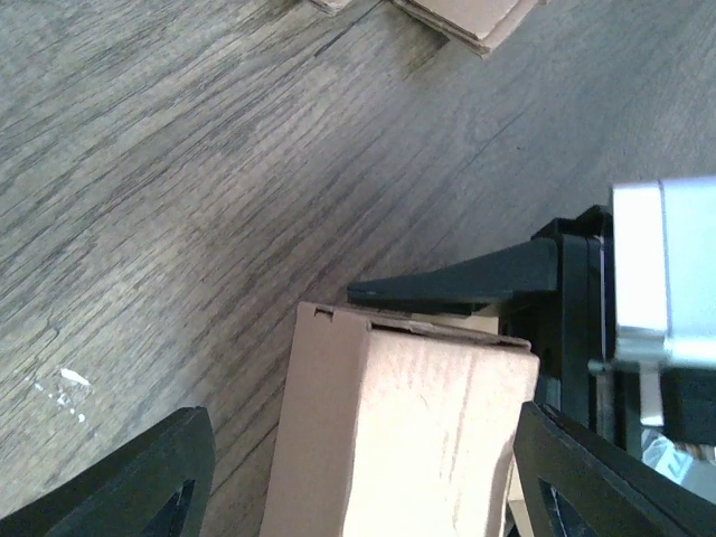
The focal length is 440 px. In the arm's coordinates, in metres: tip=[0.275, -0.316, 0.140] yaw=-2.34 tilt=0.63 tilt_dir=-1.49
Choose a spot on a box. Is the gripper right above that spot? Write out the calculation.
Box: pixel (401, 407)
Where the gripper would land: (249, 350)
Gap right in the image ≈ 0.024 m
Gap up in the image ≈ -0.005 m
Image right, in the arm's axes = (cos(yaw), sin(yaw)) = (cos(-2.34), sin(-2.34)) = (-0.696, -0.718)
Image up, in the arm's axes = (-sin(yaw), cos(yaw)) = (0.718, -0.696)
Move = gap right × image right + gap up × image up = 0.024 × (-0.696, -0.718) + (-0.005) × (0.718, -0.696) = (-0.020, -0.014) m
Goal = tip + move = (0.275, -0.316) + (-0.020, -0.014) = (0.255, -0.330) m
Length of the move = √((-0.020)² + (-0.014)²) = 0.024 m
Lined up (within 0.02 m)? 0.024 ≥ 0.02, so no
